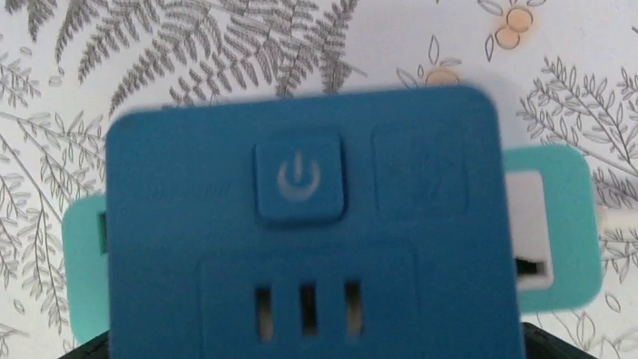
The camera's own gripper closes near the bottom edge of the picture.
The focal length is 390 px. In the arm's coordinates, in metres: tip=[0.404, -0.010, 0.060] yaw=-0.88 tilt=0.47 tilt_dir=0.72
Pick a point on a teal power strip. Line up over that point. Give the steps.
Teal power strip: at (564, 233)
Where the gripper would land: (319, 346)
Gap right in the image ≈ 0.071 m
Gap up in the image ≈ 0.026 m
Image right, in the arm's axes = (cos(yaw), sin(yaw)) = (cos(-0.88), sin(-0.88)) = (0.637, -0.771)
Image up, in the arm's axes = (-sin(yaw), cos(yaw)) = (0.771, 0.637)
Move = gap right * image right + gap up * image up = 0.071 * (0.637, -0.771) + 0.026 * (0.771, 0.637) = (0.065, -0.038) m
Target = tip + move = (0.404, -0.010) + (0.065, -0.038) = (0.469, -0.048) m
Length of the move = sqrt(0.065^2 + (-0.038)^2) = 0.075 m
Lined up before the move (within 0.02 m)? 0.075 >= 0.02, so no
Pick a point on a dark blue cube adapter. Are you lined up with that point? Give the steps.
Dark blue cube adapter: at (307, 261)
Where the gripper would land: (319, 346)
Gap right in the image ≈ 0.000 m
Gap up in the image ≈ 0.025 m
Image right, in the arm's axes = (cos(yaw), sin(yaw)) = (cos(-0.88), sin(-0.88)) = (0.637, -0.771)
Image up, in the arm's axes = (-sin(yaw), cos(yaw)) = (0.771, 0.637)
Move = gap right * image right + gap up * image up = 0.000 * (0.637, -0.771) + 0.025 * (0.771, 0.637) = (0.019, 0.016) m
Target = tip + move = (0.404, -0.010) + (0.019, 0.016) = (0.423, 0.006) m
Length of the move = sqrt(0.019^2 + 0.016^2) = 0.025 m
Lined up (within 0.02 m)? 0.025 >= 0.02, so no
